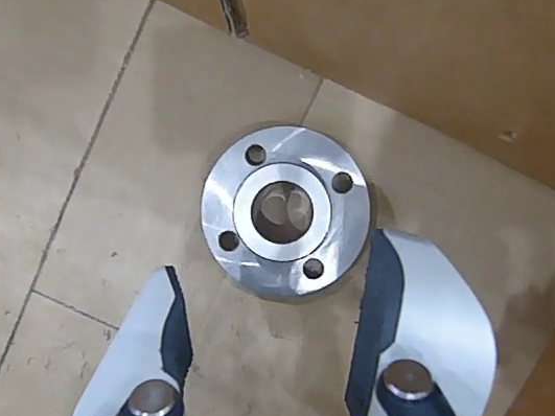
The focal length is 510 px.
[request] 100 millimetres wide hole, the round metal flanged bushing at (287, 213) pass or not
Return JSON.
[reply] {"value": true}
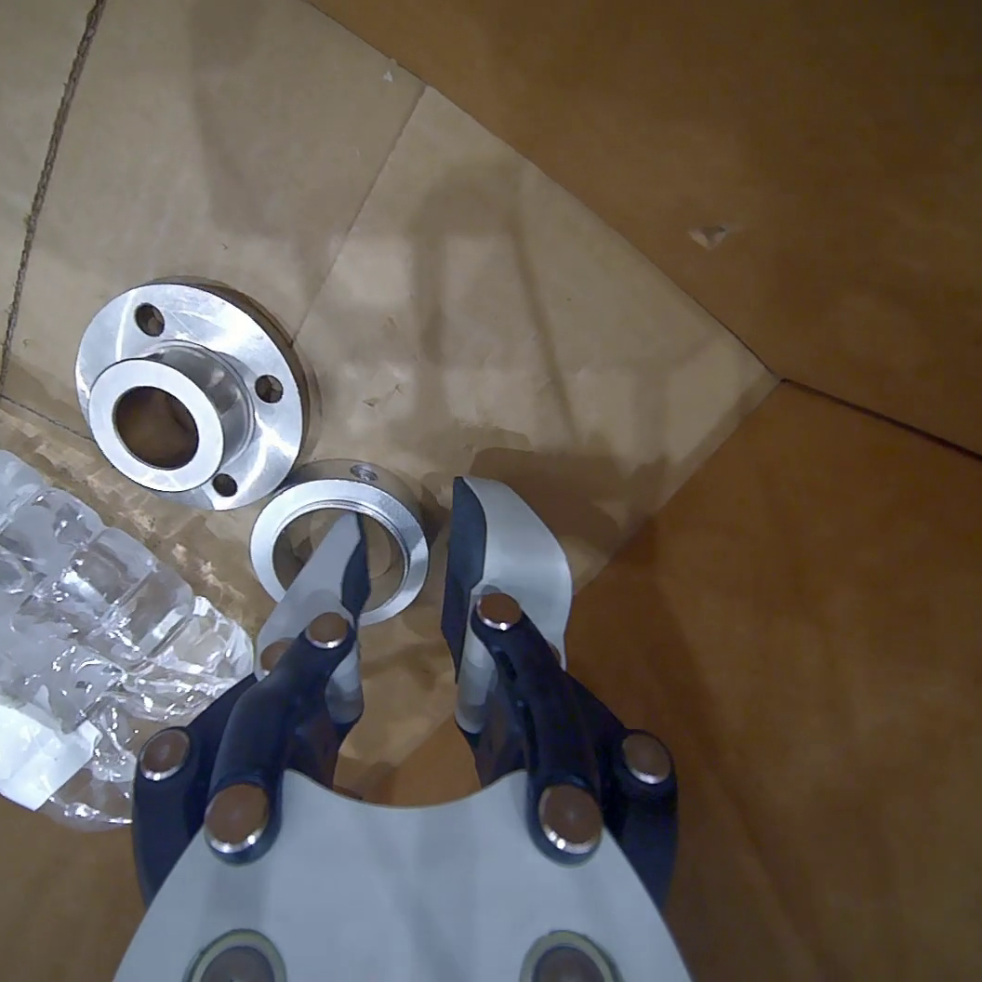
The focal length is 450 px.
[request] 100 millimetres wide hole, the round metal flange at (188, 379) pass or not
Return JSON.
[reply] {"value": true}
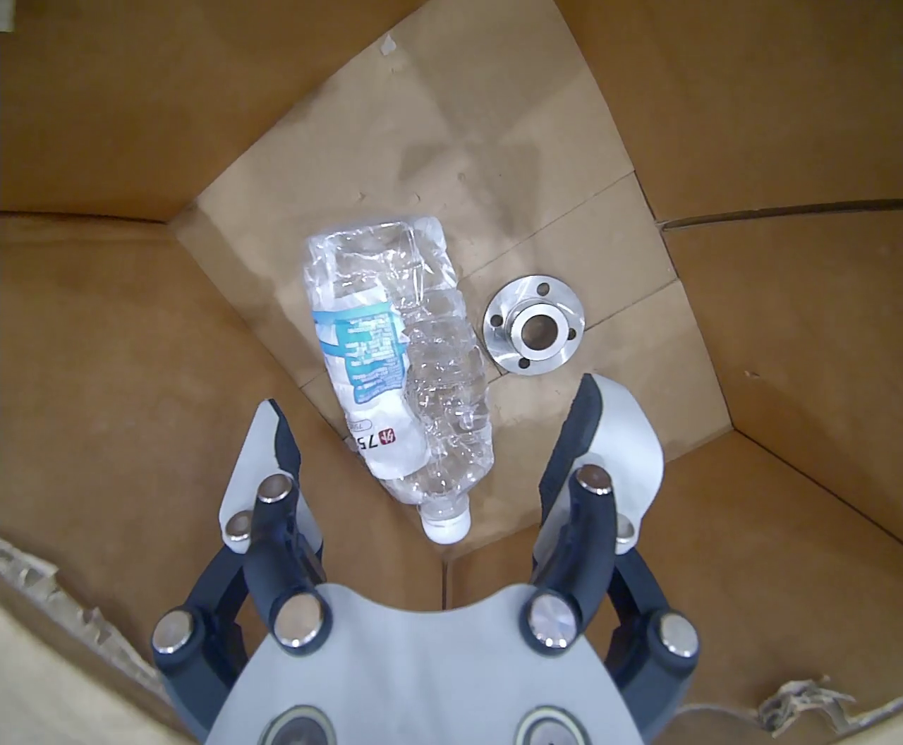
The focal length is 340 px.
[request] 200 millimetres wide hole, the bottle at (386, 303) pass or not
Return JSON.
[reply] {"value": true}
